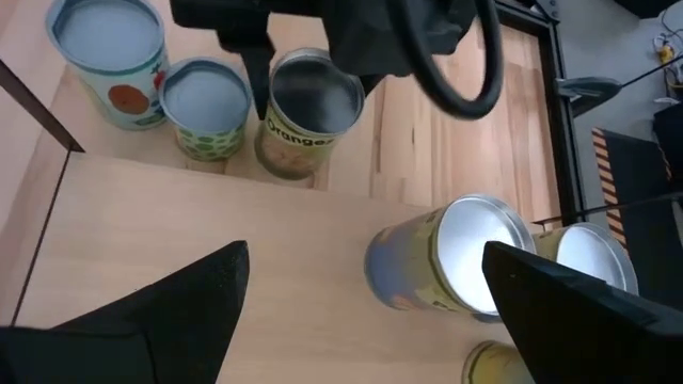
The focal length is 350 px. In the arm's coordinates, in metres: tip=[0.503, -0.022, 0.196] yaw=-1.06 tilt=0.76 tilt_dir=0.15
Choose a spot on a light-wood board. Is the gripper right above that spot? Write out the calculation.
Light-wood board: at (213, 223)
Spot straight below the gripper: (284, 287)
Error right in the image ≈ -0.053 m
Error up in the image ≈ 0.042 m
Image right, in the arm's axes = (cos(yaw), sin(yaw)) = (cos(-1.06), sin(-1.06)) = (0.489, -0.872)
Image up, in the arm's axes = (-sin(yaw), cos(yaw)) = (0.872, 0.489)
Move = error right × image right + error up × image up = -0.053 × (0.489, -0.872) + 0.042 × (0.872, 0.489) = (0.011, 0.067) m
Goal = tip + move = (0.503, -0.022) + (0.011, 0.067) = (0.514, 0.045) m
Length of the move = √(0.011² + 0.067²) = 0.068 m
Lined up (within 0.02 m)? 0.068 ≥ 0.02, so no
